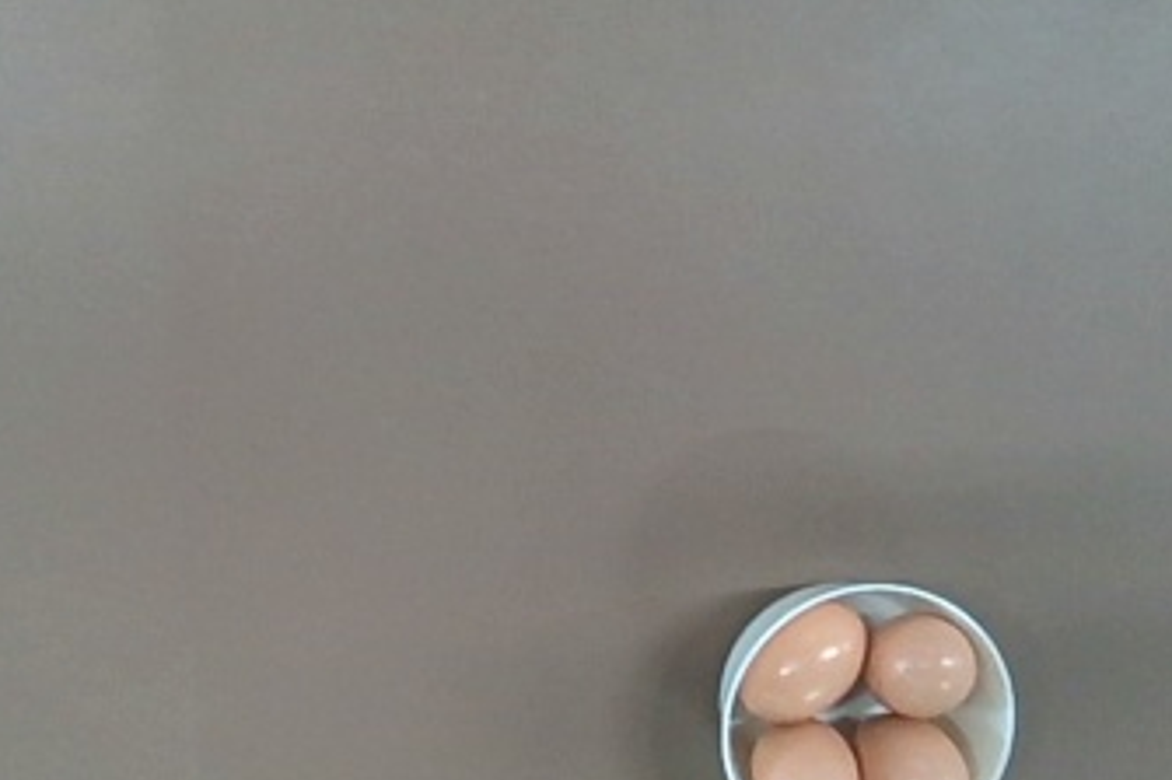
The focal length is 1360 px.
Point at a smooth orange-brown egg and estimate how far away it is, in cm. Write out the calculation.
Pixel: (802, 669)
Endpoints: (759, 715), (860, 614)
Apparent span = sqrt((860 - 759)^2 + (715 - 614)^2) = 143 px
Physical span ≈ 5.8 cm
Depth = focal length * physical span / apparent span = 1360 * 5.8 / 143 = 55.2 cm
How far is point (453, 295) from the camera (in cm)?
55.1
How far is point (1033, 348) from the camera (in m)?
0.565
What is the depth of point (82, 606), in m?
0.560
